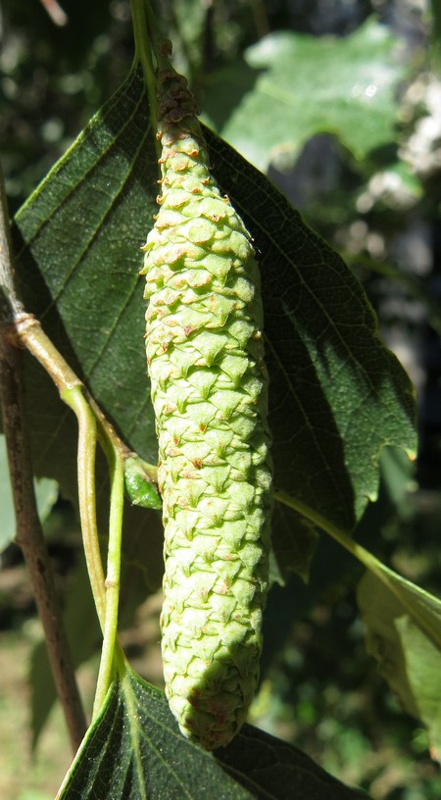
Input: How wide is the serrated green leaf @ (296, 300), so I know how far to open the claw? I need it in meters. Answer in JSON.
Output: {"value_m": 0.022}
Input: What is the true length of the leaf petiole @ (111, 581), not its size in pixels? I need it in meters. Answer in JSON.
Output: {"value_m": 0.011}
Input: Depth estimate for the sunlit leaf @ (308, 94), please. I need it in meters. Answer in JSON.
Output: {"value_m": 0.104}
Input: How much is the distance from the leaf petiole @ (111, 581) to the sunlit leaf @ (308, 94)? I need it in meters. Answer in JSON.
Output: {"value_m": 0.060}
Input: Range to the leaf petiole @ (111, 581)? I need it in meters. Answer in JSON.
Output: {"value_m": 0.055}
